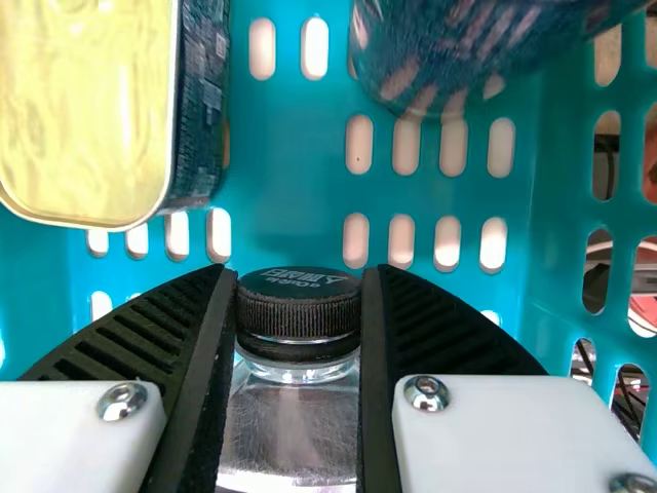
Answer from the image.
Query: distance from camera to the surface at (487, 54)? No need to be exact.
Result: 8 cm.
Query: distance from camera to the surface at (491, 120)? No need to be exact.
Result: 15 cm.
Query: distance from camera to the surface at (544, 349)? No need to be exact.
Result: 15 cm.
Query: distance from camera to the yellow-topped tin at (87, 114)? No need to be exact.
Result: 11 cm.
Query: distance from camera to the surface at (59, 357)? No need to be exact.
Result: 8 cm.
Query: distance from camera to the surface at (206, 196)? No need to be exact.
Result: 15 cm.
